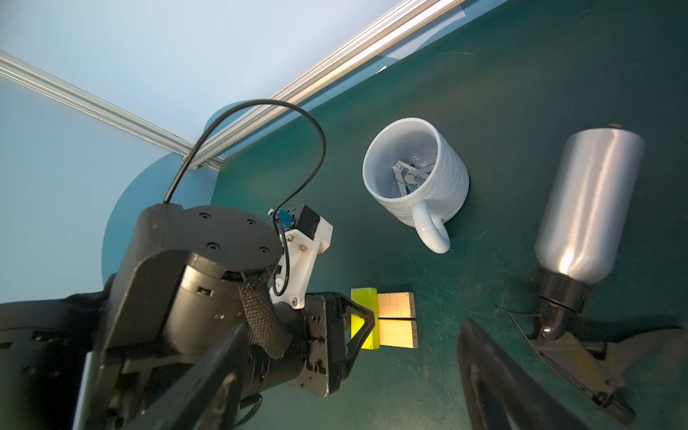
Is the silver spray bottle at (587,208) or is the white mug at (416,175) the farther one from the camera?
The more distant is the white mug.
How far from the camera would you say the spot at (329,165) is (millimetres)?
Approximately 453 millimeters.
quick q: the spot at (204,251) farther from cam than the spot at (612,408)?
Nope
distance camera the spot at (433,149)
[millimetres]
294 millimeters or so.
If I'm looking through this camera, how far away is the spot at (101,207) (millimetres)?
Looks like 585 millimeters.
